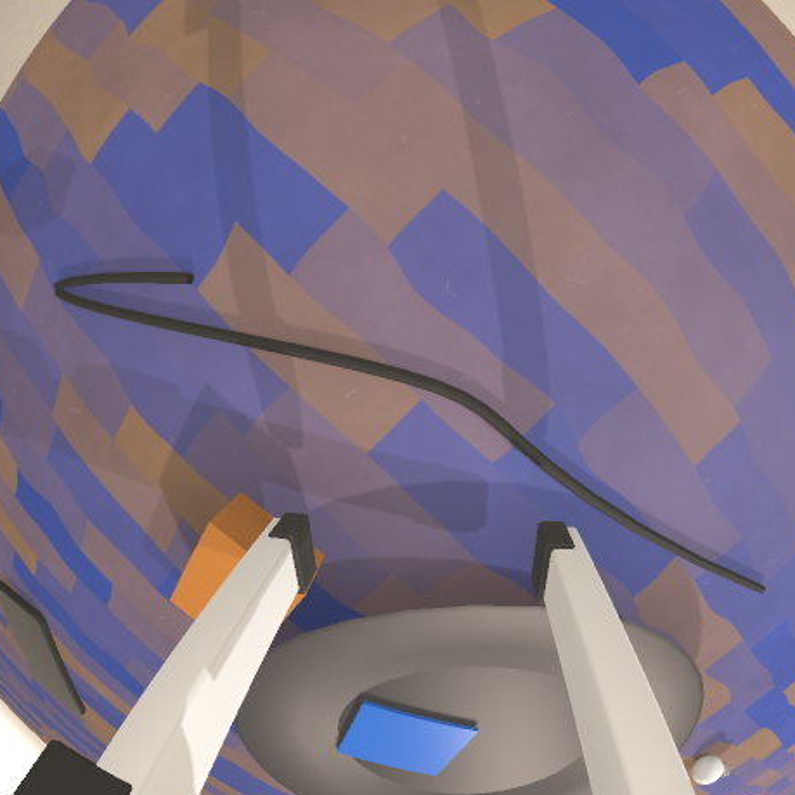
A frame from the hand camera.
Operator: Sideways and up-down adjustment to point the claw at the plate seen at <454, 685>? No need to be exact. Write numbers in words.
Robot: right one centimetre, then down nine centimetres
Operator: Sideways and up-down adjustment to point the claw at the tile seen at <404, 738>? No need to be exact. Write numbers in words.
Robot: left two centimetres, then down fourteen centimetres
Operator: Sideways and up-down adjustment to point the claw at the bulb? No need to be exact. Write numbers in words.
Robot: right twenty-one centimetres, then down twenty-three centimetres
Operator: Sideways and up-down adjustment to point the claw at the phone? No need to be exact. Write numbers in words.
Robot: left thirty-two centimetres, then down fifteen centimetres
Operator: Sideways and up-down adjustment to point the claw at the point at <556, 155>? No need to be exact. Write numbers in words.
Robot: right four centimetres, then up thirteen centimetres
Operator: Sideways and up-down adjustment to point the claw at the point at <32, 406>? No need to be exact. Write numbers in words.
Robot: left twenty-one centimetres, then up four centimetres
Operator: Left of the end effector or right of it, where's the point at <466, 523>?
Robot: right
Operator: Give the along-axis distance from the fingertip plane to the phone. No need to be exact. Write numbers in words.
Robot: one centimetre
